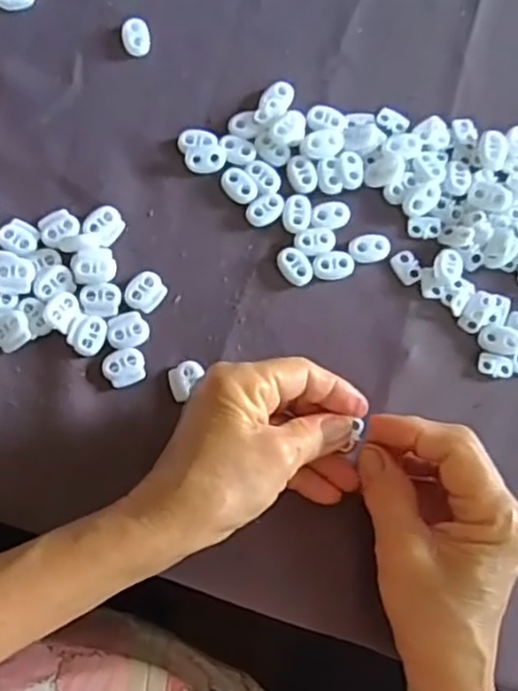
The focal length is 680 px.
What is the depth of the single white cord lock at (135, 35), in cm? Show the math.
Opposite edges: (136, 17), (136, 58)
Actual span ≈ 2.4 cm
Span in the image = 58 - 17 = 41 px
Distance from the camera = focal length · actual span / span in the image = 680 · 2.4 / 41 = 39.8 cm
